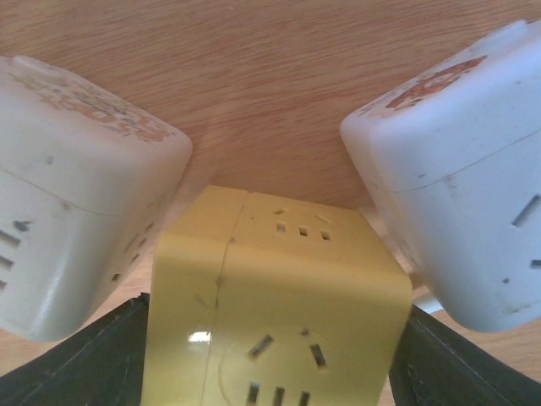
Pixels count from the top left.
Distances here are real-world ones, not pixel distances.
* **pixel [439, 187] → pixel [264, 189] length:** 7 centimetres.
* **straight-line distance pixel [89, 71] to pixel [470, 352]:** 14 centimetres.
* **est. distance pixel [476, 296] to pixel [307, 328]:** 4 centimetres.
* **pixel [476, 296] depth estimate:** 8 centimetres.
* **pixel [439, 187] depth from viewpoint:** 7 centimetres.
* **nearest to cam (pixel [89, 71]|pixel [470, 352]):** Pixel [470, 352].
* **pixel [307, 328] camera range:** 7 centimetres.
* **pixel [264, 189] depth estimate:** 13 centimetres.
